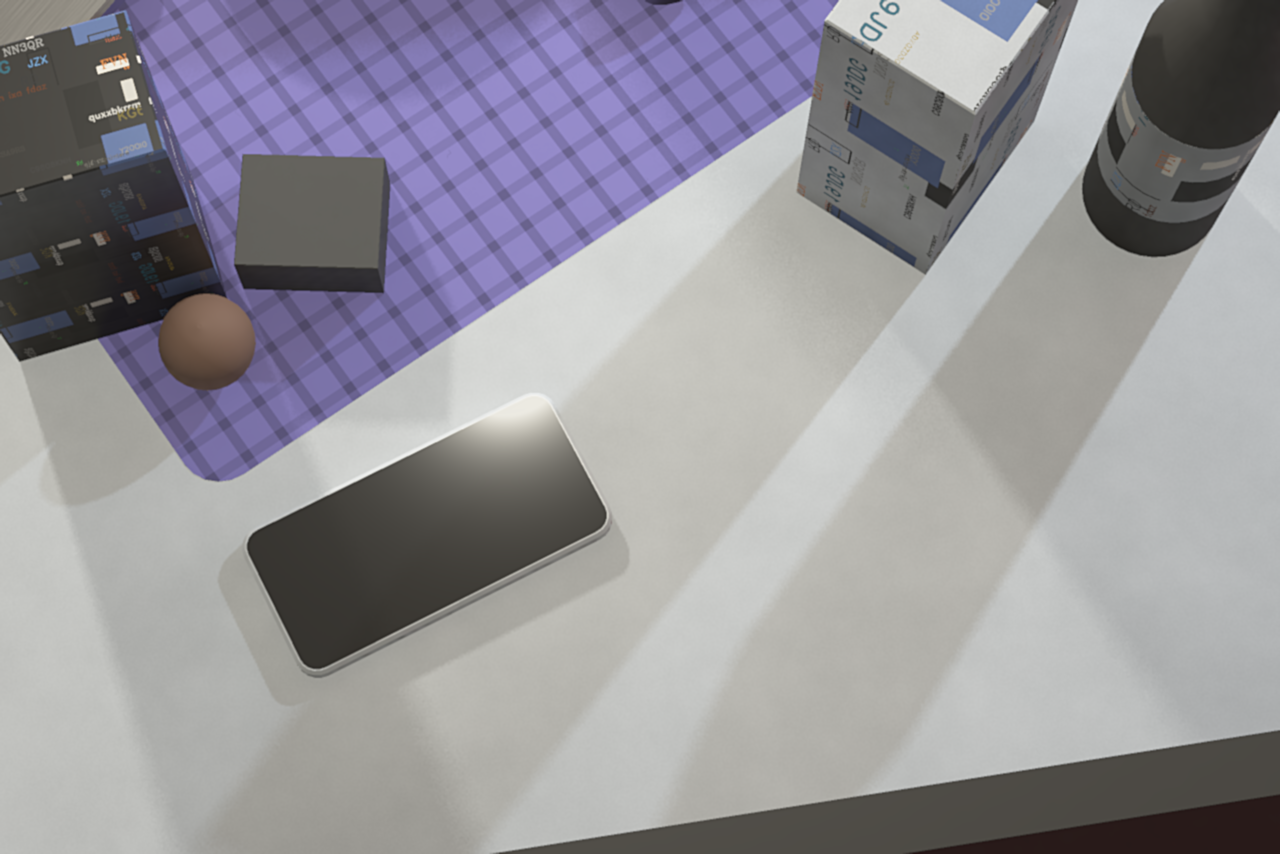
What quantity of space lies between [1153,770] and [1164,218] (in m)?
0.32

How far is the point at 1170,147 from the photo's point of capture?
101.8 centimetres

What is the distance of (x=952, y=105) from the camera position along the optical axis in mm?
963

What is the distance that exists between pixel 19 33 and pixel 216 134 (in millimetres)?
96

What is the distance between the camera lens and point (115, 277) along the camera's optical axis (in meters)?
1.05

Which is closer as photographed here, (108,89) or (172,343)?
(108,89)

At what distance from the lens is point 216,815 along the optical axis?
3.430ft

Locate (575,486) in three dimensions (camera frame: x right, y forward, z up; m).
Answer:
(-0.026, 1.079, -0.024)

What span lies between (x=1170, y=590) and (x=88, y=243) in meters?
0.46

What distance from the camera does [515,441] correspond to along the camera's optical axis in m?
1.08

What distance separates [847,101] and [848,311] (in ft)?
0.40

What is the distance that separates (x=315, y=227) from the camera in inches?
42.87

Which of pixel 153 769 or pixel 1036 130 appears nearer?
pixel 153 769

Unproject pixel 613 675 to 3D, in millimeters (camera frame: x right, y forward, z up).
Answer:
(-11, 1064, -101)

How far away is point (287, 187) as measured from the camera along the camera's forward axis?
3.590 ft

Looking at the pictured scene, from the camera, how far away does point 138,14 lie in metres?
1.15

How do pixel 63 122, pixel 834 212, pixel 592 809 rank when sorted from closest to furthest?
pixel 63 122 → pixel 592 809 → pixel 834 212
